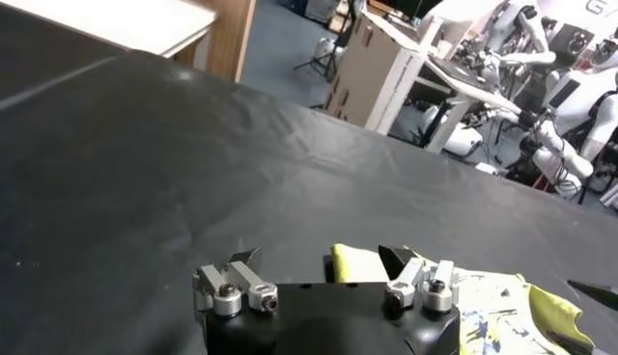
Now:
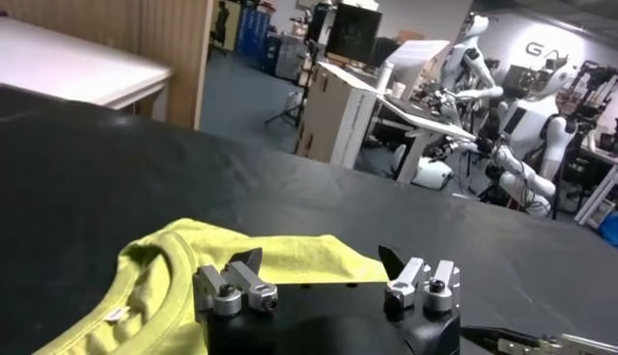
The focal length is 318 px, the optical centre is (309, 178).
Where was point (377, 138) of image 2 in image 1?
[408, 96]
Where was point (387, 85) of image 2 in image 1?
[432, 43]
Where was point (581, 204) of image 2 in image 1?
[611, 184]
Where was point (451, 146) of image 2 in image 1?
[488, 114]
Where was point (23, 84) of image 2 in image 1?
[87, 28]
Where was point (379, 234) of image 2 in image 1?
[435, 215]
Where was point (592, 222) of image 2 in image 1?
[617, 204]
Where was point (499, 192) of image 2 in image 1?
[530, 166]
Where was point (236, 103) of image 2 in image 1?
[265, 46]
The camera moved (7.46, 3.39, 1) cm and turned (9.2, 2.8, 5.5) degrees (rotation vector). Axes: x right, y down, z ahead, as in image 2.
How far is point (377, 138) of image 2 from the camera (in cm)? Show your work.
In image 1: (408, 96)
Lens distortion: small
Corrected for the turn = (408, 96) rotated by (-9.2, -2.8, -5.5) degrees = (383, 141)
Parallax in x = 383 − 377 = 6 px, too small to triangulate
Depth by eye ≈ 418.5 cm
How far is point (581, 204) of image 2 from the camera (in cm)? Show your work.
In image 1: (611, 184)
Lens distortion: small
Corrected for the turn = (611, 184) rotated by (-9.2, -2.8, -5.5) degrees = (587, 207)
Parallax in x = 587 − 581 = 6 px, too small to triangulate
Depth by eye ≈ 364.9 cm
